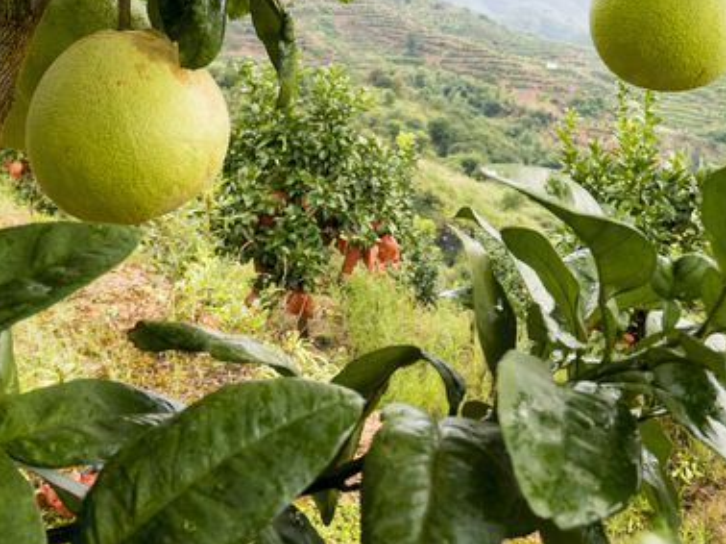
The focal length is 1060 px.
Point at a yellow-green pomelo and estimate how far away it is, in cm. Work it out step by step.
Location: (125, 129)
Edge pixels: (27, 141), (229, 116)
Span in the image = sqrt((229 - 27)^2 + (141 - 116)^2) = 204 px
True span ≈ 13.4 cm
Distance = focal length * true span / span in the image = 1060 * 13.4 / 204 = 69.6 cm
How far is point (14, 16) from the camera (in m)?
0.65
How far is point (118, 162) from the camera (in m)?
0.69
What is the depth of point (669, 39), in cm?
77.3
